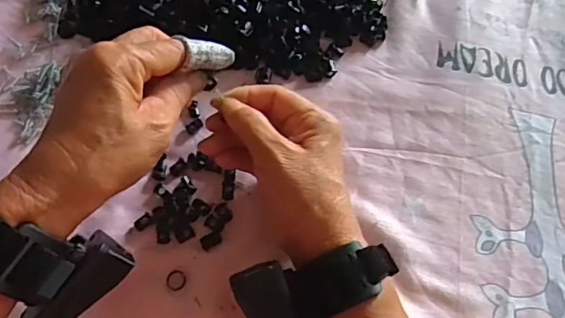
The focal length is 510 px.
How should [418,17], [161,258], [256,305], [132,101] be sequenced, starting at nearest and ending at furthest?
[132,101] → [256,305] → [161,258] → [418,17]

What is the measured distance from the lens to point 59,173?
0.853ft

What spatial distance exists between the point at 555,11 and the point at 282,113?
300 mm

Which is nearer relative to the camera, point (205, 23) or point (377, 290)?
point (377, 290)

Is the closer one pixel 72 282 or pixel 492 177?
pixel 72 282

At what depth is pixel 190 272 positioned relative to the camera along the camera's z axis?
36.3 cm

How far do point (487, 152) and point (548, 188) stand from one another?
0.175ft

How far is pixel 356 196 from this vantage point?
39.5 centimetres

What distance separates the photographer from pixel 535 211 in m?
0.40

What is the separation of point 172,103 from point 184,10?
0.501ft

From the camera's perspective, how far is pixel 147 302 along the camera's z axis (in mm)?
353

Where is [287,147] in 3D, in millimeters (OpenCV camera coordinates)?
(3, -8, 324)

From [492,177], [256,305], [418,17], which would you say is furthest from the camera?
[418,17]

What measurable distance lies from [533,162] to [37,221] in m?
0.36

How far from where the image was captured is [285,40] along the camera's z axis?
429 mm

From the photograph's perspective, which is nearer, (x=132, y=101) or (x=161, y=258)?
(x=132, y=101)

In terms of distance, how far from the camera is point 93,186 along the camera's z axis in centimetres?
27.0

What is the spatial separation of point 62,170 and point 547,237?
343 mm

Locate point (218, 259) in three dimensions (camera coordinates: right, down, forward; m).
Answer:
(-0.046, 0.073, 0.368)

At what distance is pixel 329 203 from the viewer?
0.32m

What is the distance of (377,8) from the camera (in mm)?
456

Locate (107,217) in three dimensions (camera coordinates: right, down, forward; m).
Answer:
(-0.129, 0.043, 0.374)

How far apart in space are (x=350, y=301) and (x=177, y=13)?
277 mm
